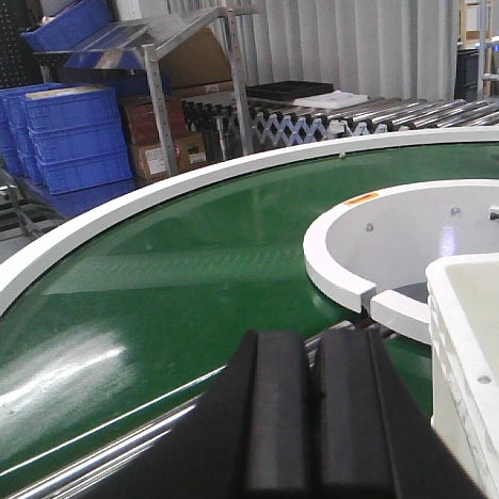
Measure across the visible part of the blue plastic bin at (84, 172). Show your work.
Actual span: about 15.6 cm
Opposite edges: (83, 159), (87, 186)
Span in pixels = sqrt((87 - 83)^2 + (186 - 159)^2) = 27 px
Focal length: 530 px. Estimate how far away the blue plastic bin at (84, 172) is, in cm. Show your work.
Depth = focal length * actual span / span in pixels = 530 * 15.6 / 27 = 306.2 cm
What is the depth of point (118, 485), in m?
0.07
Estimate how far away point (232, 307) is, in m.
0.83
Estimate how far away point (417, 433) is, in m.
0.08
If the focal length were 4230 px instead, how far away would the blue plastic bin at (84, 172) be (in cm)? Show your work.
Depth = focal length * actual span / span in pixels = 4230 * 15.6 / 27 = 2444.0 cm
